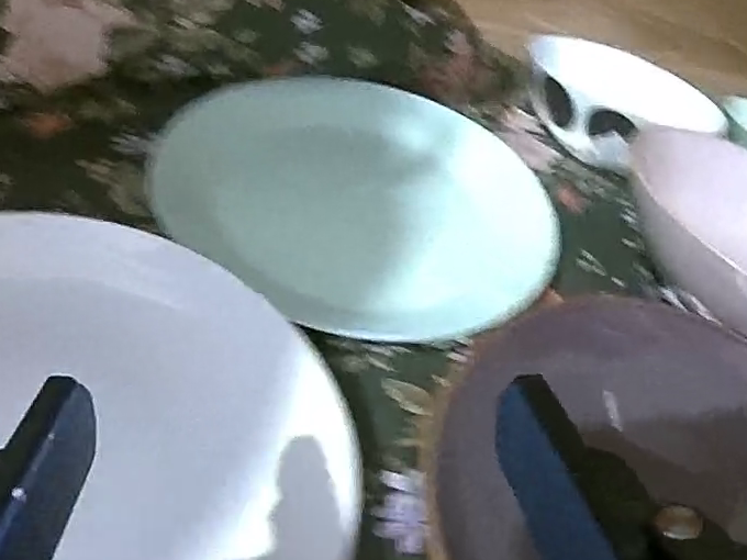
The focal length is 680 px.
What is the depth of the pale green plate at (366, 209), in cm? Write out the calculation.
True span ≈ 18.1 cm
Edge pixels: (150, 168), (559, 249)
Span in pixels = √((559 − 150)² + (249 − 168)²) = 417 px
Distance = focal length × true span ÷ span in pixels = 680 × 18.1 ÷ 417 = 29.5 cm
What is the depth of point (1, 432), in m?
0.18
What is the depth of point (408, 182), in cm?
32.7
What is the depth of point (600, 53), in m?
0.44
